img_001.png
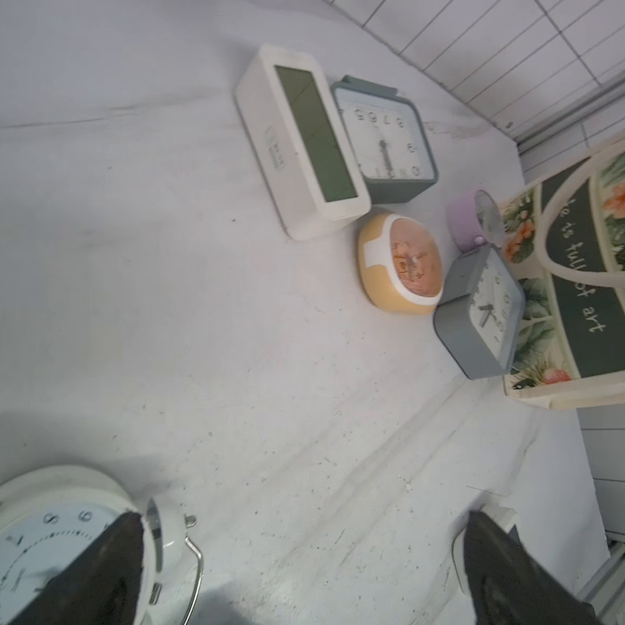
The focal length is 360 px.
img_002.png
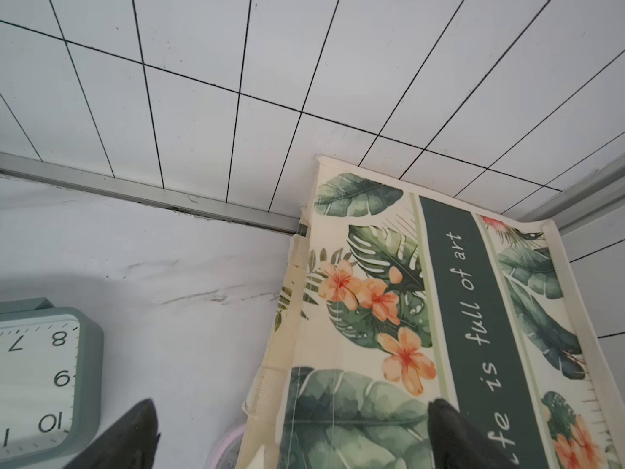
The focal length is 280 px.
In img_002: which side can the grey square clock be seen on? left
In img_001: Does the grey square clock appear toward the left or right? right
